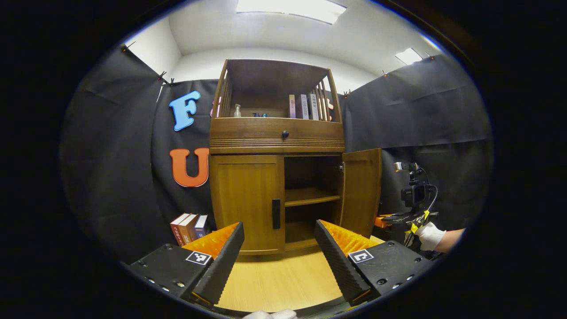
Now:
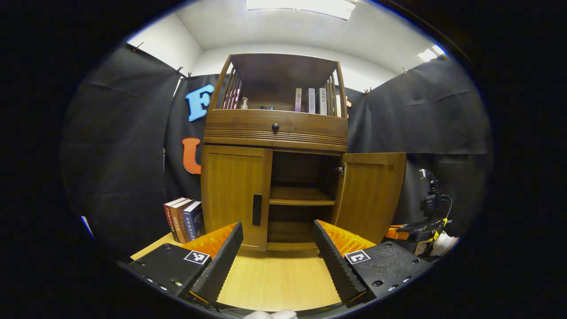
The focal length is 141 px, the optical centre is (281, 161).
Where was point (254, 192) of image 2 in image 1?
[271, 197]
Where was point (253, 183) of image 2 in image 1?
[268, 189]
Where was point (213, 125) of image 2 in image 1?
[220, 134]
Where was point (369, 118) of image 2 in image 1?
[349, 119]
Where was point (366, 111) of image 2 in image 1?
[347, 112]
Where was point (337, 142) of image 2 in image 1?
[336, 144]
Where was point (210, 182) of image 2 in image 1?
[222, 193]
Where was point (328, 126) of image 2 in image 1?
[328, 130]
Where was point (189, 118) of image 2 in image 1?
[175, 128]
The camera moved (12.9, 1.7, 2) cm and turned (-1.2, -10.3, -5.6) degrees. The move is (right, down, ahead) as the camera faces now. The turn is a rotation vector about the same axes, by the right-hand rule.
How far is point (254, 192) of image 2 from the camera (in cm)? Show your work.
Same point in image 1: (271, 197)
Lens distortion: too large to triangulate
Depth by eye ~ 47.7 cm
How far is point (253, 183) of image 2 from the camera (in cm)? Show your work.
Same point in image 1: (268, 189)
Lens distortion: small
Without the rotation = (268, 189) rotated by (1.2, 10.3, 5.6) degrees = (291, 186)
Shift in x = 291 - 253 = 38 px
Pixels from centre = 291 - 281 = 10 px
Depth = (focal length * move right - pixels from centre * move ahead) / shift = (141 * 12.9 - 10 * 2) / 38 = (1818.9 - 20) / 38 = 1798.9 / 38 = 47.3 cm
